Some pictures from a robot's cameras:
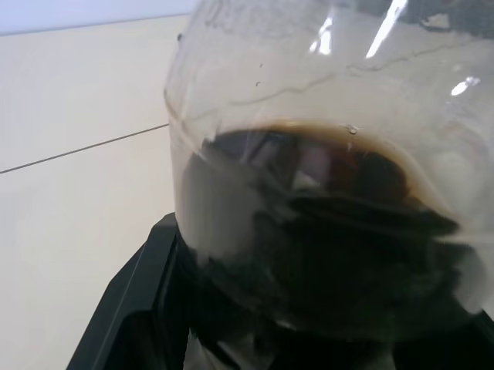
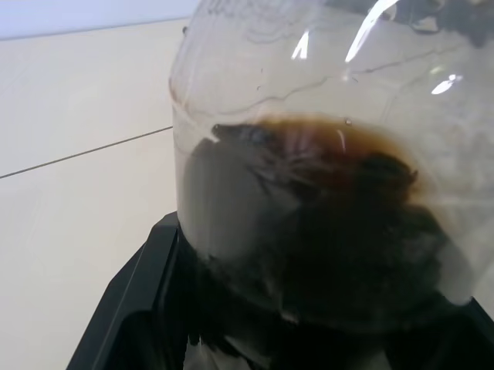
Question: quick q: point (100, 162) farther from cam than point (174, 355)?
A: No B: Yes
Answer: B

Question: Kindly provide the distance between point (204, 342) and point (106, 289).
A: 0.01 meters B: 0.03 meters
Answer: B

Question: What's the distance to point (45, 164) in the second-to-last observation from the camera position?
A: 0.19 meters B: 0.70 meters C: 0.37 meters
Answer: A

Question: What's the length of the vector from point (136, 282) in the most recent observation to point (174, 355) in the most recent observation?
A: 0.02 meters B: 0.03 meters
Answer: A

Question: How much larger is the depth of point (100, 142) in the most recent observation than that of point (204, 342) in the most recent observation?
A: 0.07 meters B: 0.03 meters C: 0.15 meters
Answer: C

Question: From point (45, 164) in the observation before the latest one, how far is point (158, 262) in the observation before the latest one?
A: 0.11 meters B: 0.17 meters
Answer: B

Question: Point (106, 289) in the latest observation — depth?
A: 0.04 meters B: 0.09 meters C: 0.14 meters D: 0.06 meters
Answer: D

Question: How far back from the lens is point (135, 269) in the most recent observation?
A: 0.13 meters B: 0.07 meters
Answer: B

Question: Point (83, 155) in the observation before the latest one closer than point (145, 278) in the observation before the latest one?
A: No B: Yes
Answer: A

